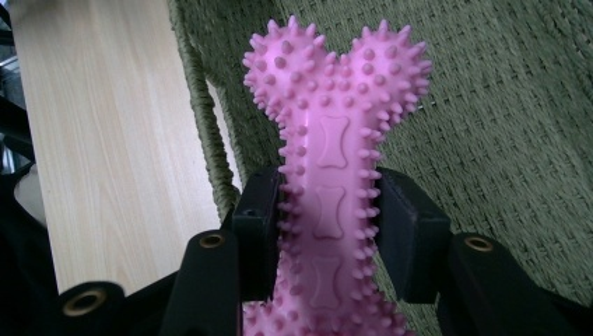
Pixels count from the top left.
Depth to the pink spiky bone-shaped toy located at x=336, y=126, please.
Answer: ~0.077m.
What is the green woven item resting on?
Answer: The green woven item is resting on a light wood-grain surface.
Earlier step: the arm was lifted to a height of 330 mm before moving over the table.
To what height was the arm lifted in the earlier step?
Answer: The arm was lifted to a height of 330 mm.
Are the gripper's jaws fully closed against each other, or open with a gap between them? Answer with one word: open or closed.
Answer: Open
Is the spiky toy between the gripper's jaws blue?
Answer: No, it's pink.
